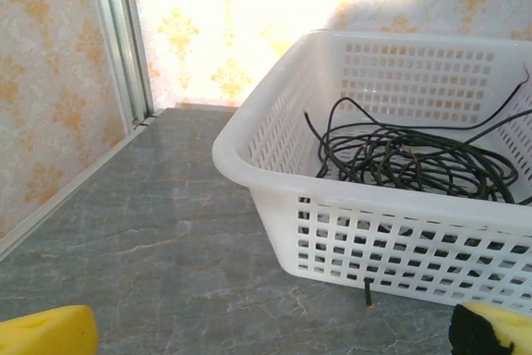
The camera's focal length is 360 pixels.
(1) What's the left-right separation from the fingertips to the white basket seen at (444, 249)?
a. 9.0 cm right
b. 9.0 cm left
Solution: a
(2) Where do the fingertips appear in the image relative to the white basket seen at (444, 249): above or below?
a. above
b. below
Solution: b
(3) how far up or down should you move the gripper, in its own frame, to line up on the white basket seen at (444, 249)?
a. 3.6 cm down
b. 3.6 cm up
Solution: a
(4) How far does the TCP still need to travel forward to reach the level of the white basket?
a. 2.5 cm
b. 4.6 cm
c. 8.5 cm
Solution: c
